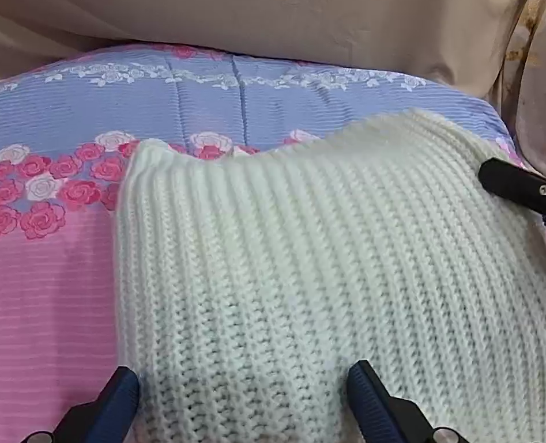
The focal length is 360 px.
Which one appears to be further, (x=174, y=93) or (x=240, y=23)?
(x=240, y=23)

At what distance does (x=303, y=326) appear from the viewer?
4.91 inches

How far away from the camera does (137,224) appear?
0.159m

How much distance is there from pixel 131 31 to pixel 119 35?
0.067 ft

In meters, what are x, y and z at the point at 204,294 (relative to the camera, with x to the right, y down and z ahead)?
(-0.026, 0.027, 0.131)

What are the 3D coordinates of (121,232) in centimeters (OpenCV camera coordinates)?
(-7.3, 0.4, 16.3)

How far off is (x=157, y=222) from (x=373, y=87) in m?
0.425

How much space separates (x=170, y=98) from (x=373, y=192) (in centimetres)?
27.9

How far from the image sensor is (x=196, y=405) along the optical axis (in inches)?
4.13

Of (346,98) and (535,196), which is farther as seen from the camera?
(346,98)

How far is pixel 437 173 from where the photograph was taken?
17.8 cm

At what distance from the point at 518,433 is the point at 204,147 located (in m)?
0.313

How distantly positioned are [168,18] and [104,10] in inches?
3.44

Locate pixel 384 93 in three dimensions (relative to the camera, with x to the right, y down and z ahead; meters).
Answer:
(0.161, -0.187, 0.473)

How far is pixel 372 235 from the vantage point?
0.149 metres

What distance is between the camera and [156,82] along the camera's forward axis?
38.1 cm

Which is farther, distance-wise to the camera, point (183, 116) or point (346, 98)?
point (346, 98)

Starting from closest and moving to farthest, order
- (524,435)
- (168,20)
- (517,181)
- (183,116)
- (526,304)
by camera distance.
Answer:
(524,435), (526,304), (517,181), (183,116), (168,20)

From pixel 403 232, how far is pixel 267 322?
0.073m

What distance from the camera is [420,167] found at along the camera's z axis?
18.2 cm

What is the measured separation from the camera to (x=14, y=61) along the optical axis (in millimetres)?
386

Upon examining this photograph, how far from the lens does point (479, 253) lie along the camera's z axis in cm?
14.5

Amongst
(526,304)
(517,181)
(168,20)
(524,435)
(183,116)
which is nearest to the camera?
(524,435)
